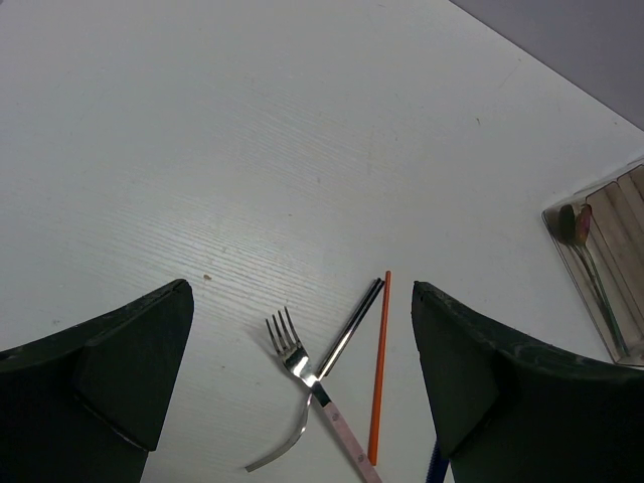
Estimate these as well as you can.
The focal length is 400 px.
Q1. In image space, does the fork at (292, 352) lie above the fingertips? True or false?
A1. false

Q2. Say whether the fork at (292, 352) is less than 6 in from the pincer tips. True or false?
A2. false

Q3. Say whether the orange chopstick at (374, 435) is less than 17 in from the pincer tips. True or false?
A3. true

